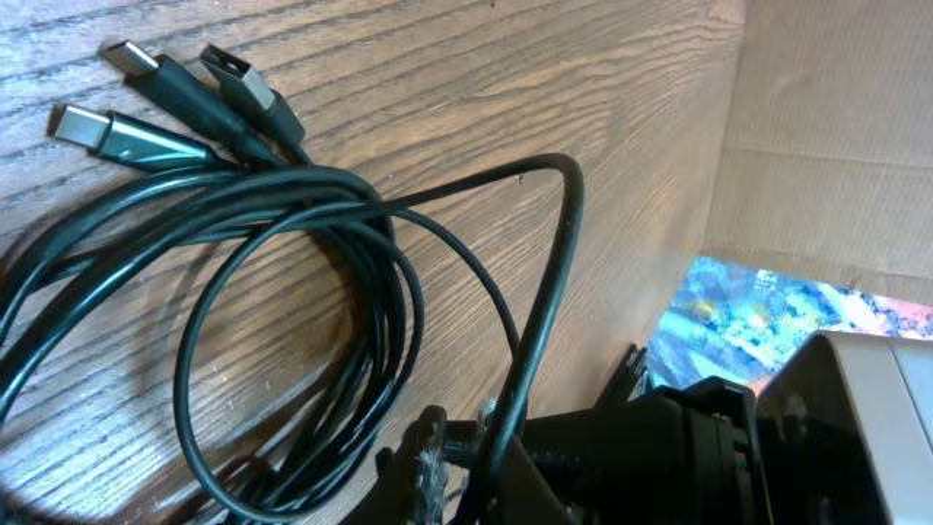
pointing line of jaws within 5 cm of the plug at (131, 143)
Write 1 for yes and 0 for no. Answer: 0
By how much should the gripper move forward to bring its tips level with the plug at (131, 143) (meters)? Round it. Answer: 0.03 m
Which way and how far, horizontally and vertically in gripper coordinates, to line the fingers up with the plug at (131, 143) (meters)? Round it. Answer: left 0.07 m; up 0.05 m
